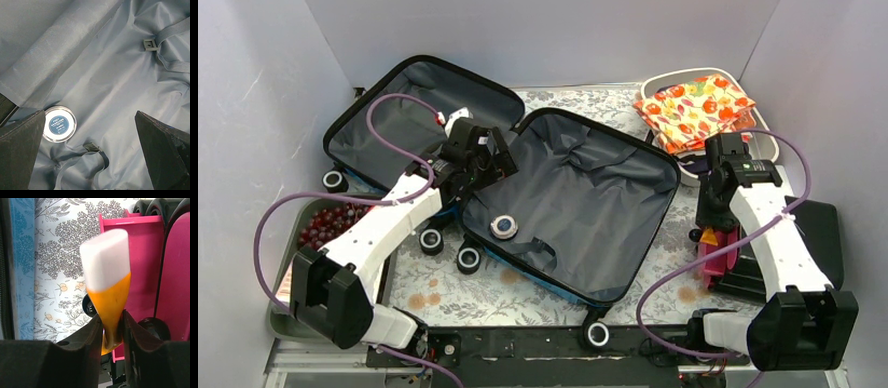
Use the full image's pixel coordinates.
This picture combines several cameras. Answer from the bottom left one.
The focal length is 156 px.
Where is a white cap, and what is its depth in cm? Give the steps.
Location: (106, 277)
Edge pixels: (82, 264), (129, 256)
Apparent size = sqrt((129 - 82)^2 + (264 - 256)^2) = 48 px
Physical size: about 3.1 cm
Distance = focal length * physical size / apparent size = 156 * 3.1 / 48 = 10.1 cm
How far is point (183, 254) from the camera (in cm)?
9.8
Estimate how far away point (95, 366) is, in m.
0.097
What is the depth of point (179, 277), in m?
0.104
